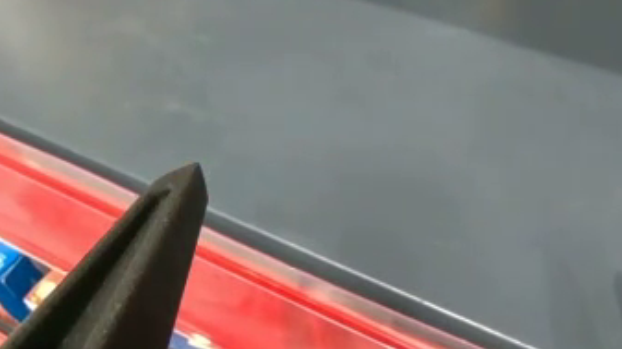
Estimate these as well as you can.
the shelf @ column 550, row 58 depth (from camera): 9.9 inches.
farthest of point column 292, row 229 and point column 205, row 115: Point column 205, row 115.
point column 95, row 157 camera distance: 9.2 inches.
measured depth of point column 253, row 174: 8.7 inches.
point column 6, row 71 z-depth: 10.7 inches.
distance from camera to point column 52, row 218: 9.5 inches.
